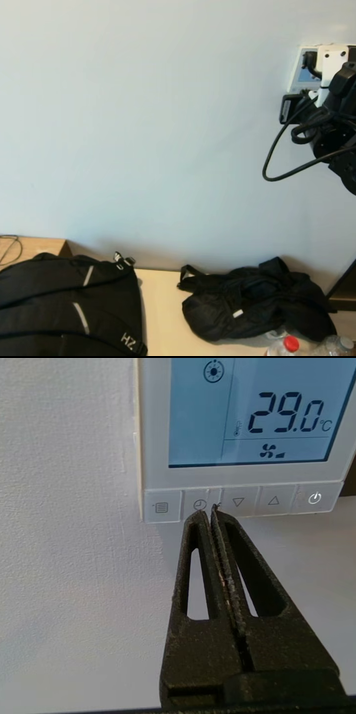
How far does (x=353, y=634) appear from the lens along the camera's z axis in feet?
0.788

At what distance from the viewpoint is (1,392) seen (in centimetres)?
10.9

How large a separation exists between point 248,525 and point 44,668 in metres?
0.160

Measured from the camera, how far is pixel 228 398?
0.357 feet

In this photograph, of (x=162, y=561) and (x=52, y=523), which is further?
(x=162, y=561)

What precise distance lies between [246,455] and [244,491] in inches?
0.61

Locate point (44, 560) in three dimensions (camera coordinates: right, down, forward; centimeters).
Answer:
(-6.6, 1.2, 15.5)

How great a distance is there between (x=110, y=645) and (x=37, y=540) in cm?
9.1

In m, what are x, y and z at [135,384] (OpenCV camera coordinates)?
(-0.014, -0.048, 0.101)

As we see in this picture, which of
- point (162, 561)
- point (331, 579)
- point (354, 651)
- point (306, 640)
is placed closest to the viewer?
point (306, 640)

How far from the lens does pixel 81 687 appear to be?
0.737ft

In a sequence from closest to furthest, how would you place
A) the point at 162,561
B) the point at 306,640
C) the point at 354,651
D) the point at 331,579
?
the point at 306,640 → the point at 162,561 → the point at 331,579 → the point at 354,651

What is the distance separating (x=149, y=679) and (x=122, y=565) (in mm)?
114

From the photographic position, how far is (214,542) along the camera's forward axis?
11.0 cm

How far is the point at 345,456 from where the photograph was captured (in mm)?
130

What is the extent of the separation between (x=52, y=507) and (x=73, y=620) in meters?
0.077

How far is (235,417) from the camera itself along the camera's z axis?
0.372 ft

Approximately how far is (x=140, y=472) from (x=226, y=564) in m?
0.049

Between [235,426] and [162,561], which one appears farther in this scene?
[162,561]

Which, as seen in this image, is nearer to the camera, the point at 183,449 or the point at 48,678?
the point at 183,449

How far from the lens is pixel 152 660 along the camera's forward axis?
8.66 inches

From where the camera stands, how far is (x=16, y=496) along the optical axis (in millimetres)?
133

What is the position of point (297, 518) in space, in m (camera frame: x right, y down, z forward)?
(0.062, -0.009, 0.168)
